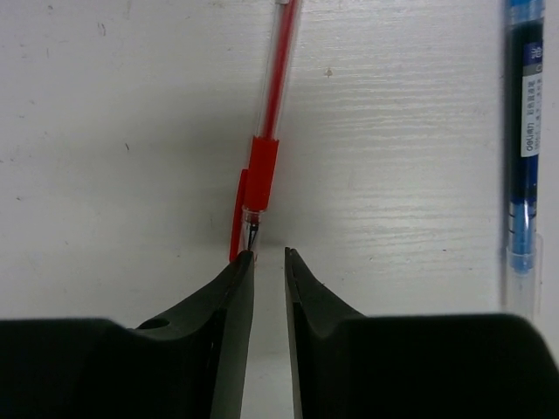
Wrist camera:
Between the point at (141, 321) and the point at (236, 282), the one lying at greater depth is the point at (141, 321).
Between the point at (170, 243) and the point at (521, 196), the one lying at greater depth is the point at (170, 243).
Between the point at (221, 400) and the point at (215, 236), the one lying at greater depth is the point at (215, 236).
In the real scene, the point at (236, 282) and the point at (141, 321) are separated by 100 millimetres, point to point.
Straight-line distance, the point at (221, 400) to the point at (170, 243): 89 millimetres.
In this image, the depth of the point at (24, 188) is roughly 153 millimetres.
